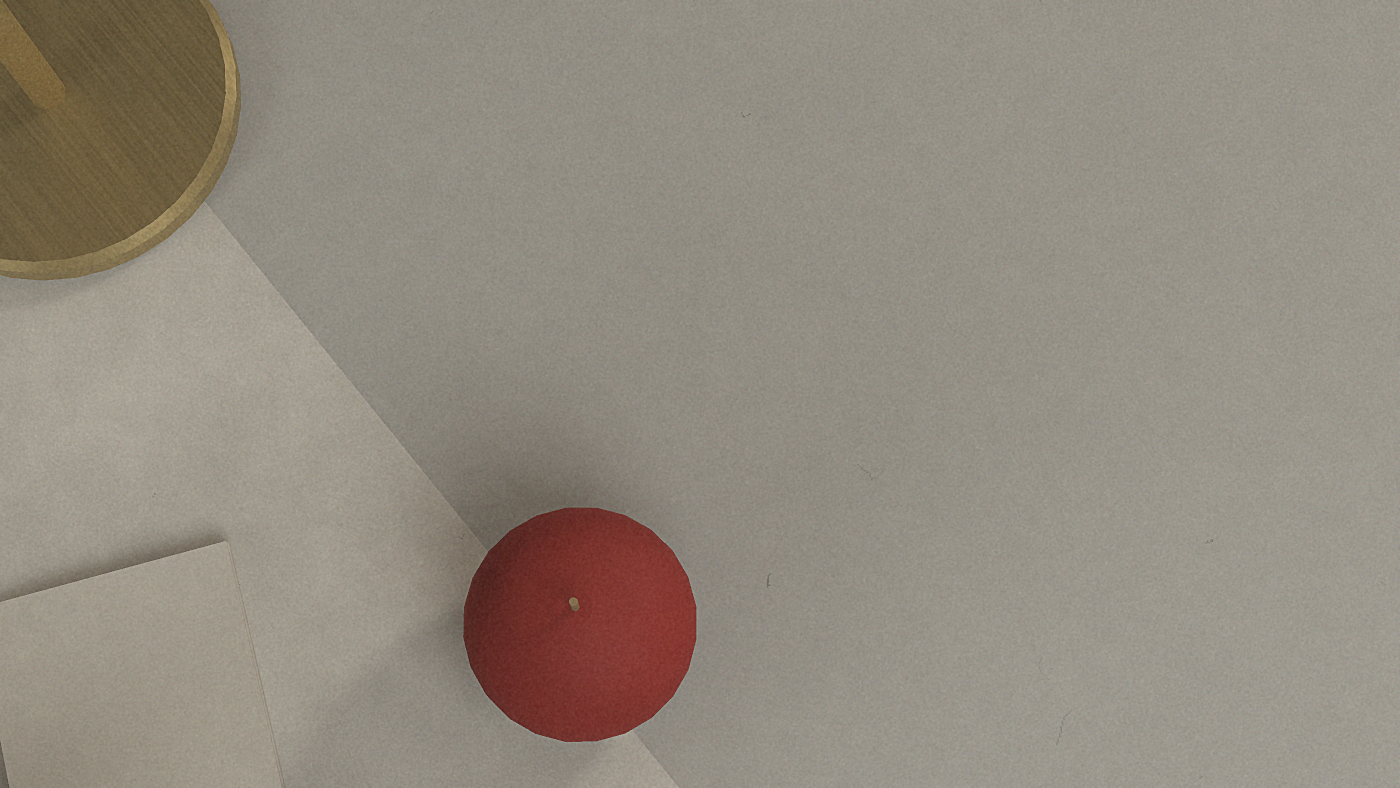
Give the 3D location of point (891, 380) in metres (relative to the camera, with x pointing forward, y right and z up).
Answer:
(0.706, 0.064, 0.005)

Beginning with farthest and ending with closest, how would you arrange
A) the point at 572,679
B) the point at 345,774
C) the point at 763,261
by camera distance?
the point at 763,261, the point at 345,774, the point at 572,679

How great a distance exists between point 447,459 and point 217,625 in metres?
0.092

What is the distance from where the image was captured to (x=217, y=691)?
669mm

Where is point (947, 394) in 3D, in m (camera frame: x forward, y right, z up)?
(0.705, 0.083, 0.000)

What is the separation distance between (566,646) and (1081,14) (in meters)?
0.298

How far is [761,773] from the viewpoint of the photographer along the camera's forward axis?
67.2 centimetres

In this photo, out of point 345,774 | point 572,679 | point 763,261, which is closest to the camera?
point 572,679

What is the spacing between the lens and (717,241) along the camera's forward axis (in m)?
0.718

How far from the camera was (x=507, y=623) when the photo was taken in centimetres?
62.2

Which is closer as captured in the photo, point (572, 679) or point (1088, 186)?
point (572, 679)

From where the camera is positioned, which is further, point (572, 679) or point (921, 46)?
point (921, 46)

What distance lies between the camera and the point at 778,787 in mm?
671

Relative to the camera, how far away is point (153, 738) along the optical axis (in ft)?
2.183

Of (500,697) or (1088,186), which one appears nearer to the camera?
(500,697)

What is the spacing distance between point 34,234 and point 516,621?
0.223 m

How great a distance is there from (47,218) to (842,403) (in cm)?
27.4

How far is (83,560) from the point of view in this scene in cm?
68.8

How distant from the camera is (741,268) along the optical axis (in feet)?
2.348

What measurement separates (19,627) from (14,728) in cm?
3.2

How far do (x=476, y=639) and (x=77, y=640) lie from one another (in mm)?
139

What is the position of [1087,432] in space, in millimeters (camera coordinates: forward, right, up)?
(702, 130, -13)

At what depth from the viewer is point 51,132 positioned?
2.334ft
